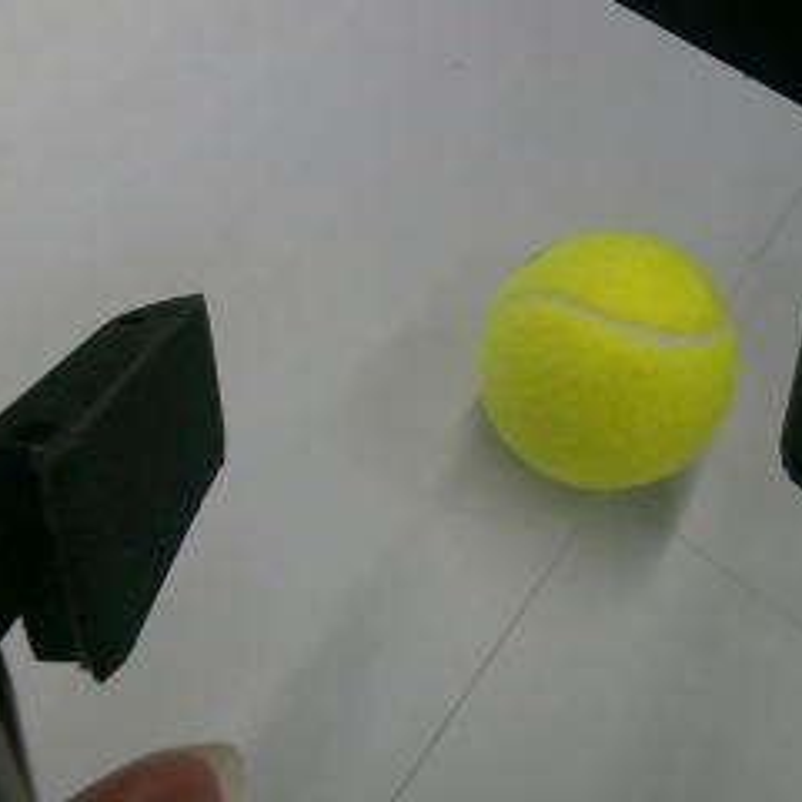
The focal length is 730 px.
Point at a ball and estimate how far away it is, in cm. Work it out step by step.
Location: (609, 355)
Endpoints: (479, 360), (736, 360)
Span in pixels = 736 - 479 = 257 px
Actual span ~ 6.2 cm
Distance = focal length * actual span / span in pixels = 730 * 6.2 / 257 = 17.6 cm
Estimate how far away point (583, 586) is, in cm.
19.4
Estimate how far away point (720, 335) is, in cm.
17.1
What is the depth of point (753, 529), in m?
0.21
